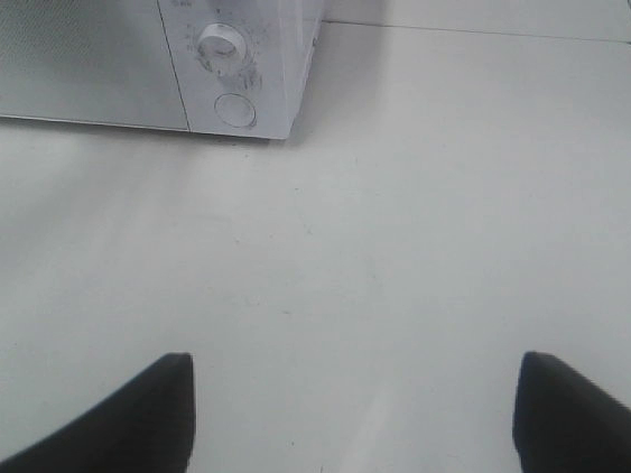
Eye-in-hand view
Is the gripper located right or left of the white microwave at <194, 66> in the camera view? Right
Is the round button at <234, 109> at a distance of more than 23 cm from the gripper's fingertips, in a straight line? Yes
